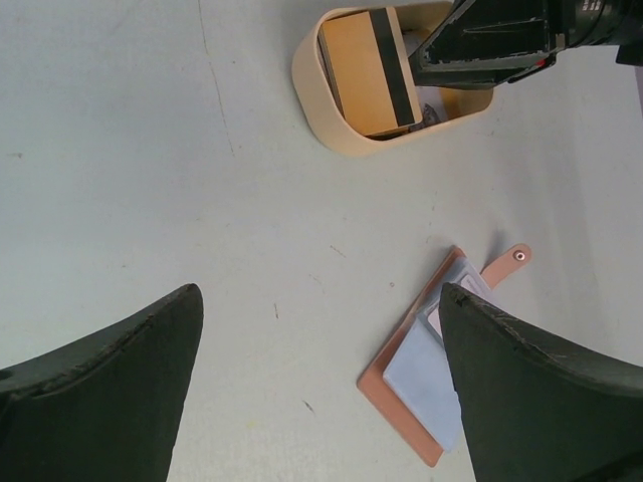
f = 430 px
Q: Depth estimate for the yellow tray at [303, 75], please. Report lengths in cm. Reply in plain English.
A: The yellow tray at [303, 75] sits about 31 cm away.
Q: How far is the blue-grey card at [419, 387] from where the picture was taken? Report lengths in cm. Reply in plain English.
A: Estimated at 34 cm.
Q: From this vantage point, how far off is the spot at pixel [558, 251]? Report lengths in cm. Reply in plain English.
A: Approximately 48 cm.
